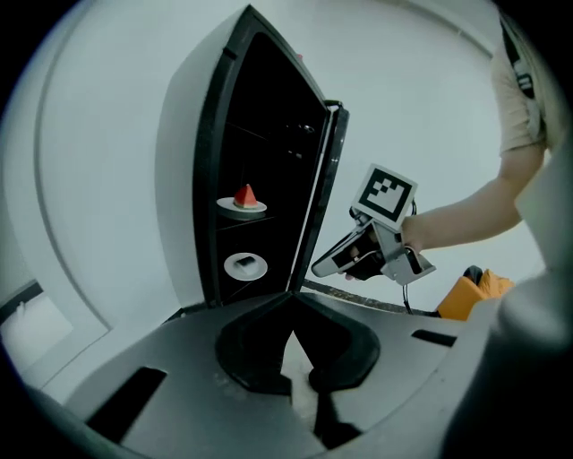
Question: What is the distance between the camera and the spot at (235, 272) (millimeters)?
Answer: 416 mm

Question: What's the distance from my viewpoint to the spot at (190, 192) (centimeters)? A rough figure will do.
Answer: 14 cm

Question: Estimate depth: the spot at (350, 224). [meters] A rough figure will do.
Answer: 0.75 m

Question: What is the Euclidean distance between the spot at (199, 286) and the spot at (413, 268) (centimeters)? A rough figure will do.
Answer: 35 cm

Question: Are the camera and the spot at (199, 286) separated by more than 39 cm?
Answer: No

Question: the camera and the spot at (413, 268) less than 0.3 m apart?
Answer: Yes

